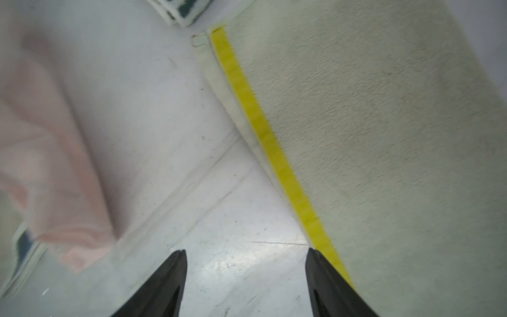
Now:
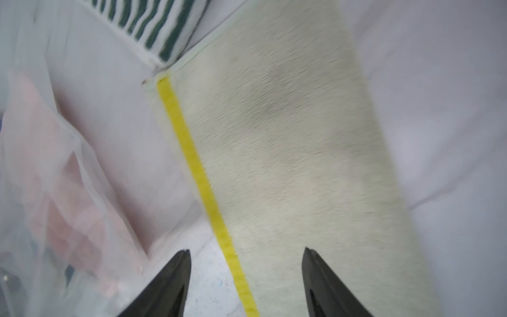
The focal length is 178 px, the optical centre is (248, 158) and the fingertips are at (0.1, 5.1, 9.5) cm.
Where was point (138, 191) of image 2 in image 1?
[125, 160]
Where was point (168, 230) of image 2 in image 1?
[156, 205]
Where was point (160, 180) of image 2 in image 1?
[155, 147]
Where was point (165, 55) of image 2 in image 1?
[185, 10]
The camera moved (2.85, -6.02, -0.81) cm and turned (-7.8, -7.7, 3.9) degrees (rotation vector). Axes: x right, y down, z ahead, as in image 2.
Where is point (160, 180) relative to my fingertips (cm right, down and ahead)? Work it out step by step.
In image 1: (155, 147)
Lens distortion: small
Without the rotation = (155, 147) rotated by (7.8, 7.7, -3.9) degrees = (181, 129)
Parallax in y = 129 − 180 = -51 px
Pixels from centre = 129 − 158 = -29 px
Depth = (focal length × move down − pixels from centre × move ahead) / parallax = (178 × (-6.02) − (-29) × (-0.81)) / (-51) = (-1071.56 − 23.49) / (-51) = -1095.05 / (-51) = 21.5 cm
Right of the camera = (x − centre x) × depth / focal length = (160 − 248) × 21.5 / 178 = -10.6 cm
Down from the camera = (y − centre y) × depth / focal length = (180 − 158) × 21.5 / 178 = 2.7 cm
Offset = (right, down, depth) − fingertips = (-10.6, 2.7, 21.5) − (0.1, 5.1, 9.5) = (-10.7, -2.4, 12.0) cm
Would the fingertips close on that exact spot? no
